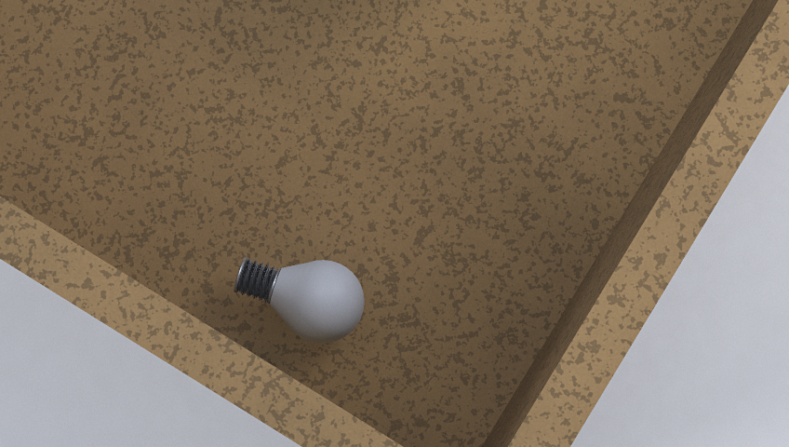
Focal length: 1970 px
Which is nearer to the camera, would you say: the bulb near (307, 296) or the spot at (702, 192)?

The spot at (702, 192)

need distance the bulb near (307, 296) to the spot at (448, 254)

0.052 metres

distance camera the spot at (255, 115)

0.625 metres

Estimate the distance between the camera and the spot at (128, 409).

0.618 metres

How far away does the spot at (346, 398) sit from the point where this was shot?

0.615 metres

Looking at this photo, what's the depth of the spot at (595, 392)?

0.500 metres

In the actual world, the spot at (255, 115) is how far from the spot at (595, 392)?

0.175 metres

